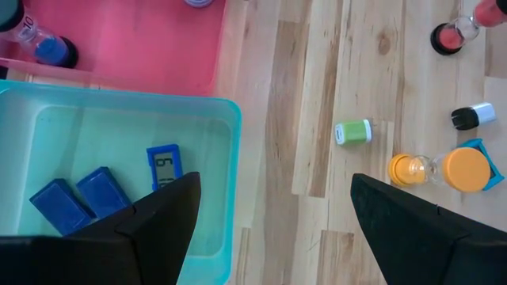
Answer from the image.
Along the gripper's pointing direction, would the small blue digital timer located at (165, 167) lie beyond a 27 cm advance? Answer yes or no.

No.

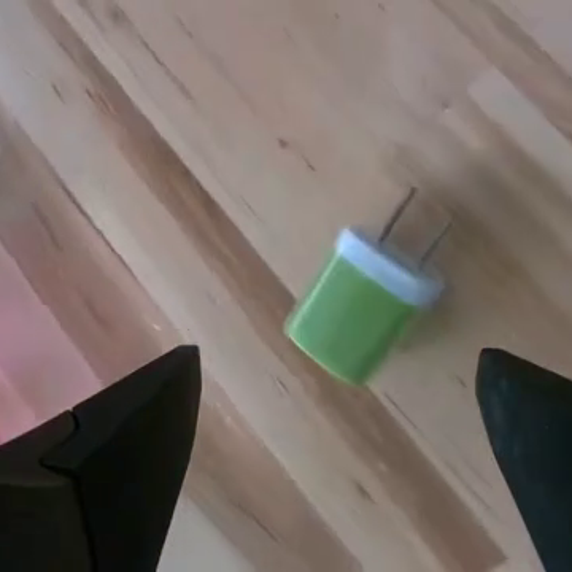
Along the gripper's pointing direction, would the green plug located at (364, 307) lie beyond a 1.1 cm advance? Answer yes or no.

Yes.

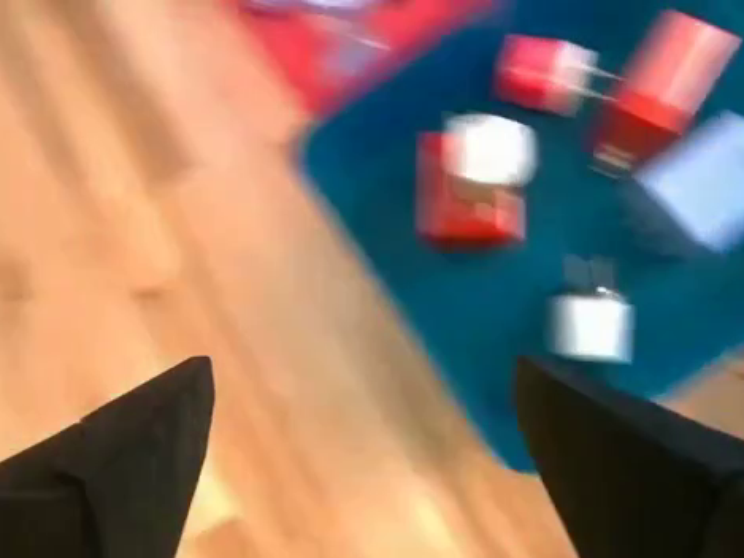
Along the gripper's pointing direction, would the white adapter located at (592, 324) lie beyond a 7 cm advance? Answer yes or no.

Yes.

